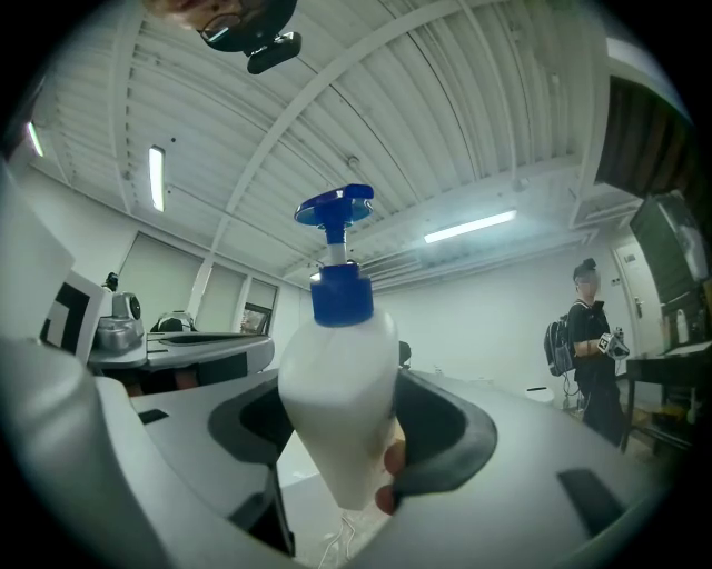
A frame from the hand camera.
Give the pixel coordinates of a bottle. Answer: (337, 399)
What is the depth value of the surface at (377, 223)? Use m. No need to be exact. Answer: 2.2 m.
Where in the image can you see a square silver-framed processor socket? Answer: Square silver-framed processor socket not found.
